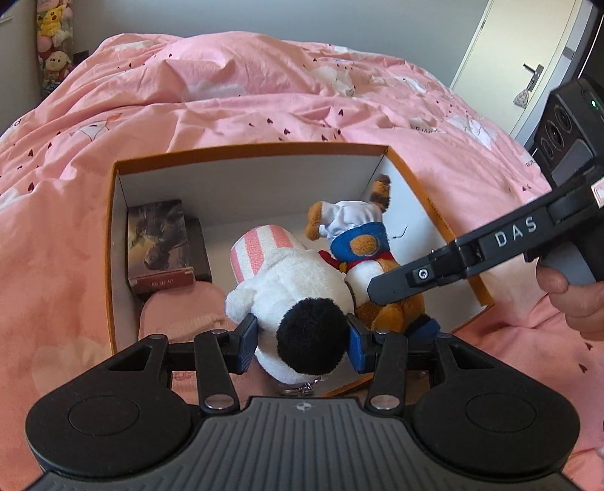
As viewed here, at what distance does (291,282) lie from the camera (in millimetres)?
148

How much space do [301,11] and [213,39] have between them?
144.4 cm

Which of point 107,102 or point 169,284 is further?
point 107,102

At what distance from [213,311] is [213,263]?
93 mm

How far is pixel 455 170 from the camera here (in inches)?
13.98

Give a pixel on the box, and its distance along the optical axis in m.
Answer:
[241,157], 0.250 m

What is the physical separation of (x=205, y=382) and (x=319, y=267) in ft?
0.34

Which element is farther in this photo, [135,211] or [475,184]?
[475,184]

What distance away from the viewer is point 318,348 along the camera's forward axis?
0.402 ft

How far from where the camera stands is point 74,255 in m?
0.21

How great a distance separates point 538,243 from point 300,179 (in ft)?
0.82

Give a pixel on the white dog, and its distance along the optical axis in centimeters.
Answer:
(290, 287), 14.7 centimeters

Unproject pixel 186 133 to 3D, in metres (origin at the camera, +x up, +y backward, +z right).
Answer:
(0.173, -0.360, -0.170)

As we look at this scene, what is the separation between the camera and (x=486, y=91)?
168.2cm

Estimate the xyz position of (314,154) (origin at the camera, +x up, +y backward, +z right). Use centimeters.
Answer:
(10.2, -28.1, 1.1)

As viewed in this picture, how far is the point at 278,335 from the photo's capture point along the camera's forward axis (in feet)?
0.43

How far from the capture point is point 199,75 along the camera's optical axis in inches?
18.53

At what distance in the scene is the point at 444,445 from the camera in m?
0.04

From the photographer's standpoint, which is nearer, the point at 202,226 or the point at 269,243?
the point at 269,243
